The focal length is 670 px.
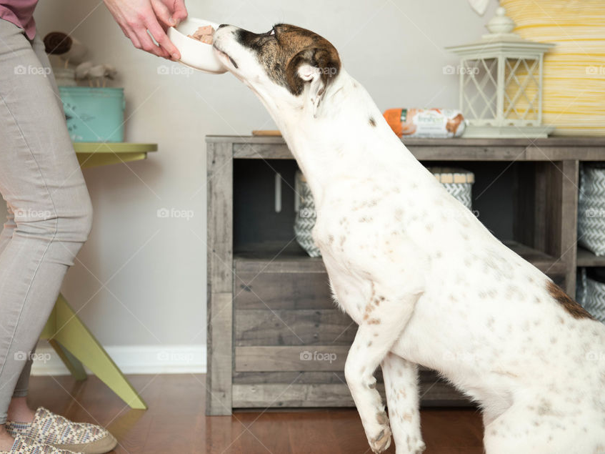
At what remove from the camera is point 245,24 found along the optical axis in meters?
2.76

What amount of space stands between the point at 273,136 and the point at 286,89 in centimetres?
68

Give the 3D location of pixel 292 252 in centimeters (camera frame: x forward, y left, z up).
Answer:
(255, 4, -10)

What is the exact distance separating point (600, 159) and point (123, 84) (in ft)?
6.11

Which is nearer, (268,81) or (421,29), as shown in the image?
(268,81)

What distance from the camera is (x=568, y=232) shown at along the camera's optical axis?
7.79ft

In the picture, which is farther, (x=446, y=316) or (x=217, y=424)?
(x=217, y=424)

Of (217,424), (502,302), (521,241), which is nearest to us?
(502,302)

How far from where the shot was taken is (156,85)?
2785 millimetres

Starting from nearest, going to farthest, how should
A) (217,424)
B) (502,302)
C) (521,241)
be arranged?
1. (502,302)
2. (217,424)
3. (521,241)

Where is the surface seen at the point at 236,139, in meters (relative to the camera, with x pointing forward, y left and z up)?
(2.28, 0.23, 0.30)

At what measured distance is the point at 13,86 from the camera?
1.59 metres

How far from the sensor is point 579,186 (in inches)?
100

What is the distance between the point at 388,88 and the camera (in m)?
2.86

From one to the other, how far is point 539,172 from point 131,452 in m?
1.79

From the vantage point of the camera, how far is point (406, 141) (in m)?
2.29

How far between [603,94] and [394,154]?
1.27m

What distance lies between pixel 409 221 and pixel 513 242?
1403mm

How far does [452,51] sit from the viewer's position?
2.52 metres

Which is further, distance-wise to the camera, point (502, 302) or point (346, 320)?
point (346, 320)

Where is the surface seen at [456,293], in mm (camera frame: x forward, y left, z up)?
(1525, -351, -151)

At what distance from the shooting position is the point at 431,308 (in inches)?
60.9

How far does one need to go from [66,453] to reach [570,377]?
51.7 inches
